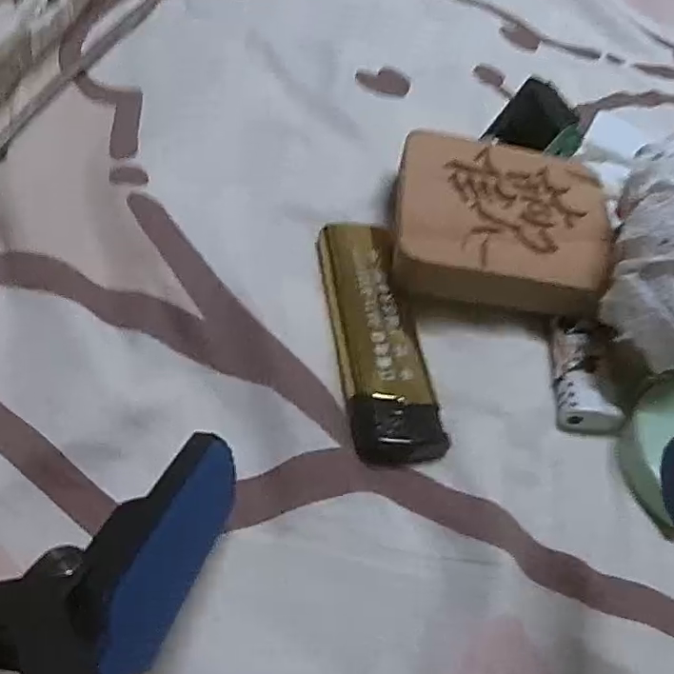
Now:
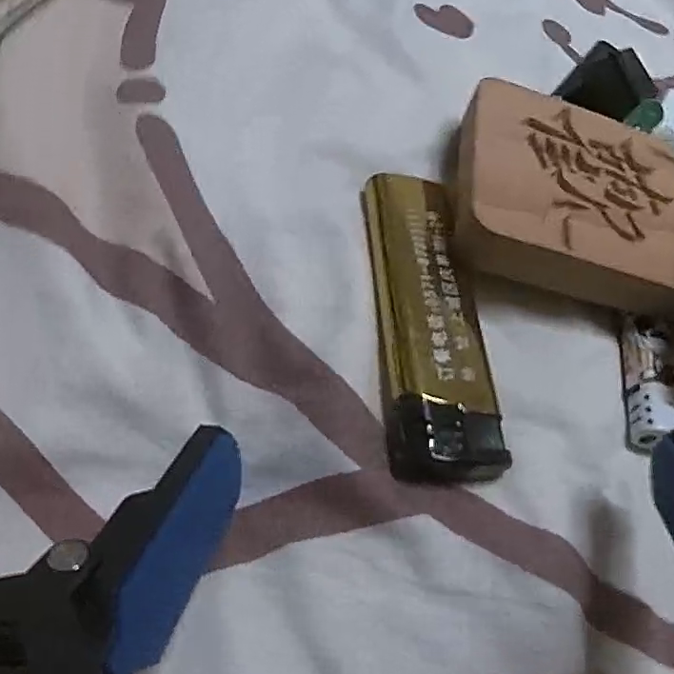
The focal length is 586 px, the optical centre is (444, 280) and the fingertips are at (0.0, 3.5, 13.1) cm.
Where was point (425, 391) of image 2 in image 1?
[373, 390]
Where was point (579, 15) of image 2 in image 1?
[511, 56]
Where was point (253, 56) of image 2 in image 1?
[219, 138]
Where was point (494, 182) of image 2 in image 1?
[419, 219]
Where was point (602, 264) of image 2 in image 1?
[517, 276]
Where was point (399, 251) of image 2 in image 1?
[347, 284]
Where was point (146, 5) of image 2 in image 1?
[126, 105]
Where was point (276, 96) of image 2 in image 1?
[242, 169]
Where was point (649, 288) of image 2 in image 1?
[562, 292]
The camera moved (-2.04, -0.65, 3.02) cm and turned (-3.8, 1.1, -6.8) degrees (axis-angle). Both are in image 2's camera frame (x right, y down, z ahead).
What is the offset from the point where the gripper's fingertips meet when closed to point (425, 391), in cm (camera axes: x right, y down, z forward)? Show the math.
In image 1: (373, 390)
Lens distortion: small
Without the rotation = (373, 390) rotated by (3.8, -1.1, 6.8) degrees = (352, 341)
Shift in x = 352 - 425 = -73 px
Pixels from centre = 352 - 444 = -92 px
Depth = (focal length × move right - pixels from centre × move ahead) / shift = (586 × (-2.04) - (-92) × 3.02) / (-73) = (-1195.44 - (-277.84)) / (-73) = -917.6 / (-73) = 12.6 cm
Right of the camera = (x - centre x) × depth / focal length = (425 - 444) × 12.6 / 586 = -0.4 cm
Down from the camera = (y - centre y) × depth / focal length = (391 - 280) × 12.6 / 586 = 2.4 cm
From the fingertips = (right, down, depth) - fingertips = (-0.4, 2.4, 12.6) - (0.0, 3.5, 13.1) = (-0.4, -1.1, -0.5) cm
Between the fingers? maybe
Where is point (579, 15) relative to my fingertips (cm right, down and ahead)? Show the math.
In image 1: (511, 56)
Lens distortion: too large to triangulate
Estimated depth ≈ 26.3 cm
Right of the camera ≈ 6.6 cm
Down from the camera ≈ -13.1 cm
From the fingertips = (right, down, depth) - fingertips = (6.6, -13.1, 26.3) - (0.0, 3.5, 13.1) = (6.6, -16.6, 13.2) cm
Between the fingers? no
